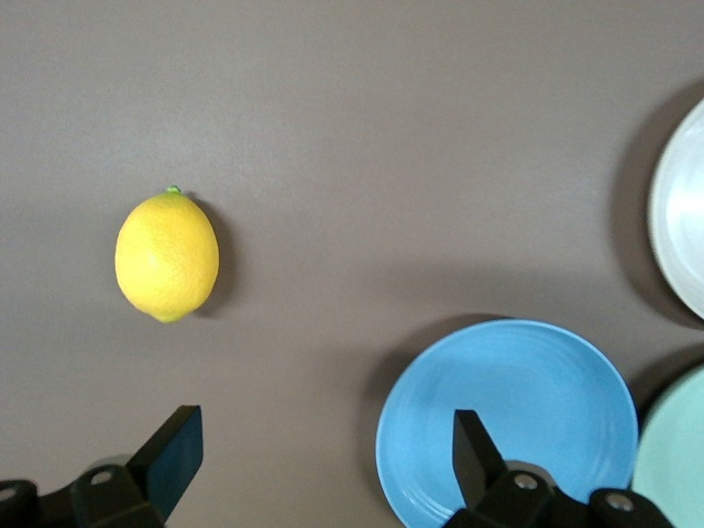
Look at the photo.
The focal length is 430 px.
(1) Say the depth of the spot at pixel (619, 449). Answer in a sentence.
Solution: Measured from the camera, the spot at pixel (619, 449) is 32.3 cm away.
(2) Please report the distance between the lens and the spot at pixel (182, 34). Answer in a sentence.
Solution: From the lens, the spot at pixel (182, 34) is about 30.7 cm away.
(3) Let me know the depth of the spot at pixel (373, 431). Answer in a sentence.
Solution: The spot at pixel (373, 431) has a depth from the camera of 34.4 cm.
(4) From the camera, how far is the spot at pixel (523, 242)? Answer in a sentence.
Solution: From the lens, the spot at pixel (523, 242) is about 32.7 cm away.
